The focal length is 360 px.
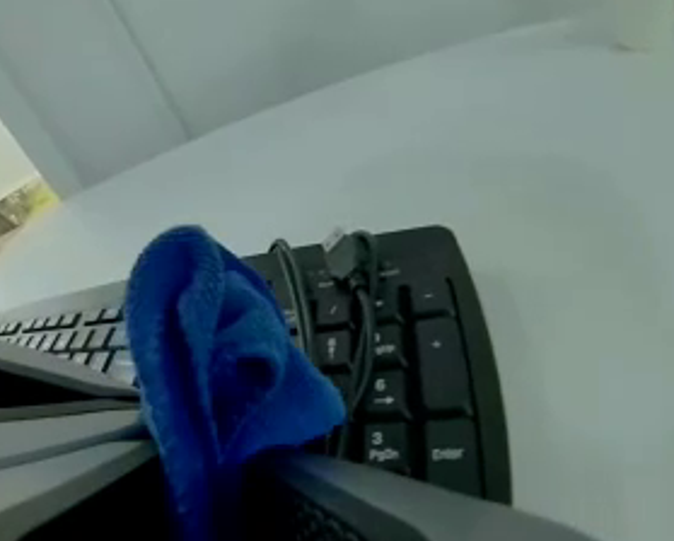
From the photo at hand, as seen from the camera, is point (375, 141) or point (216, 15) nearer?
point (375, 141)

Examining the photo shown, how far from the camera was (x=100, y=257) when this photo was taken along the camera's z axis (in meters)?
0.34

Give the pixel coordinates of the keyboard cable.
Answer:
(358, 281)

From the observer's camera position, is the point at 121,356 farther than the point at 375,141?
No

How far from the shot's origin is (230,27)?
533 millimetres

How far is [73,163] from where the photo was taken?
63.5cm

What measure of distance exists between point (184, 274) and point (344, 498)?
6.4 cm

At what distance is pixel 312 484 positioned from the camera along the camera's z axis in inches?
3.04

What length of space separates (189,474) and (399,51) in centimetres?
68.3

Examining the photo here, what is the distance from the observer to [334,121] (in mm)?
393

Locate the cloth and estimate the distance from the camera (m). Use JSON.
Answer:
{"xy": [211, 356], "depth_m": 0.086}

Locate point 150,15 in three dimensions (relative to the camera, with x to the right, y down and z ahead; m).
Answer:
(-0.289, -0.449, 0.491)

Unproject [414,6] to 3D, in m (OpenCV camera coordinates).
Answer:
(0.153, -0.422, 0.543)

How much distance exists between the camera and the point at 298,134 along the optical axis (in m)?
0.41

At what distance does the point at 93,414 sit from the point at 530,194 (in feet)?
0.78

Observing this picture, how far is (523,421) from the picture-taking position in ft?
0.43

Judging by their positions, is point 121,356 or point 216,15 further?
point 216,15

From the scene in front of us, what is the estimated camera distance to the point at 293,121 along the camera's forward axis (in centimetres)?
44.6

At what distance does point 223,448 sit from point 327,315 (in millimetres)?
80
